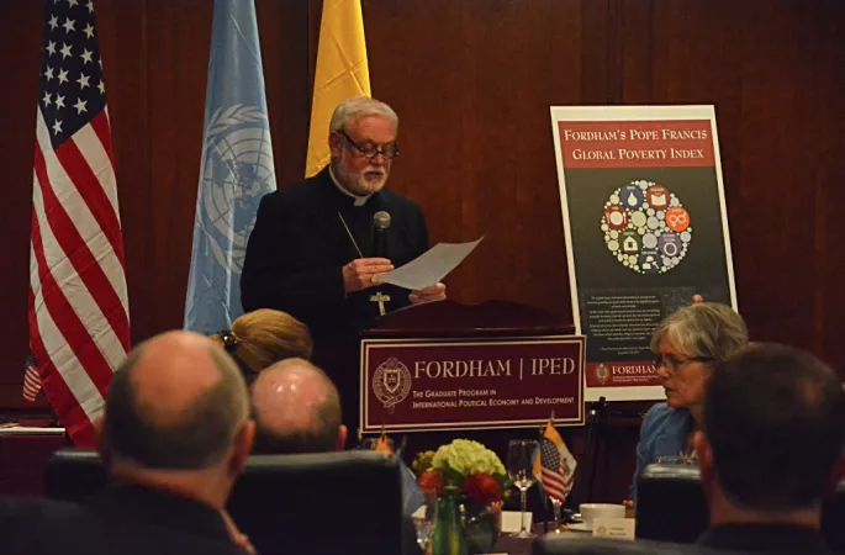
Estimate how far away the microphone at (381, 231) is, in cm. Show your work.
Edges: (383, 210), (378, 256)
Physical size parallel to the image plane ≈ 15.0 cm
Size in the image = √((383 - 378)² + (256 - 210)²) = 46 px
Focal length ≈ 2690 px
Depth = focal length × physical size / size in the image = 2690 × 15.0 / 46 = 877.2 cm
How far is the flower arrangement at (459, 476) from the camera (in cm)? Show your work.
Edges: (418, 479), (510, 480)
Physical size parallel to the image plane ≈ 18.9 cm
Size in the image = √((510 - 418)² + (480 - 479)²) = 92 px
Depth = focal length × physical size / size in the image = 2690 × 18.9 / 92 = 552.6 cm
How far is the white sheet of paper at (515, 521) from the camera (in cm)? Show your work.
Edges: (500, 521), (532, 521)
Physical size parallel to the image plane ≈ 7.5 cm
Size in the image = 532 - 500 = 32 px
Depth = focal length × physical size / size in the image = 2690 × 7.5 / 32 = 630.5 cm
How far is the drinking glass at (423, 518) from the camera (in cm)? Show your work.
Edges: (432, 490), (423, 554)
Physical size parallel to the image plane ≈ 13.4 cm
Size in the image = √((432 - 423)² + (554 - 490)²) = 65 px
Depth = focal length × physical size / size in the image = 2690 × 13.4 / 65 = 554.6 cm
